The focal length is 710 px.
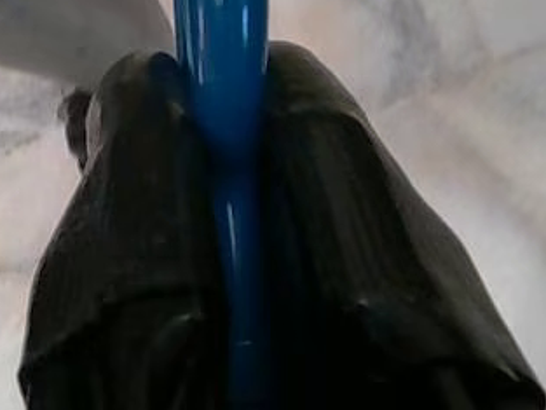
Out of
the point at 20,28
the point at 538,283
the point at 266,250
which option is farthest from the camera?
the point at 538,283

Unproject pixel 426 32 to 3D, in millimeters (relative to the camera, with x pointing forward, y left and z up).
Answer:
(897, -184, 213)

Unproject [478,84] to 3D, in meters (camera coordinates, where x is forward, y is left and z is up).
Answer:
(0.863, -0.234, 0.142)

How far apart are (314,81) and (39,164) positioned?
83.5 centimetres

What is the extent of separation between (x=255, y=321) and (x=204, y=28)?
0.030 m

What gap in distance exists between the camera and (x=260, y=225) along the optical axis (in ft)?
0.243

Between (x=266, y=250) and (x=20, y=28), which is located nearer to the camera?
(x=266, y=250)

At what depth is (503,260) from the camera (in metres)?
0.791

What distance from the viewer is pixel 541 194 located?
2.651ft

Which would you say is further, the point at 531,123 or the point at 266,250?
the point at 531,123

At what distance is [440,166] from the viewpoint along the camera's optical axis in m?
0.835

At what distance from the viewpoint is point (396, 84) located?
2.882 ft

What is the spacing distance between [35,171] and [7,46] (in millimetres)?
575

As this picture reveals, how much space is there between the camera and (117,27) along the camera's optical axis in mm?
350

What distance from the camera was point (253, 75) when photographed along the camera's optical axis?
73 millimetres

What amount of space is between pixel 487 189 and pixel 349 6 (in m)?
0.293

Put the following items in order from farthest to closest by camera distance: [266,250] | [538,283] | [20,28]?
[538,283]
[20,28]
[266,250]

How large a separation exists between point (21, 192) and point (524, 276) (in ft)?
1.888

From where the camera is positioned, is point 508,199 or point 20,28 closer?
point 20,28

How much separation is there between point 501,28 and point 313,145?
34.71 inches

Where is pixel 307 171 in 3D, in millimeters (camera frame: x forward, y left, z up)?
(67, -3, 3)

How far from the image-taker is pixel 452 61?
0.879m

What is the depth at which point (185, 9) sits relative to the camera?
0.073 meters
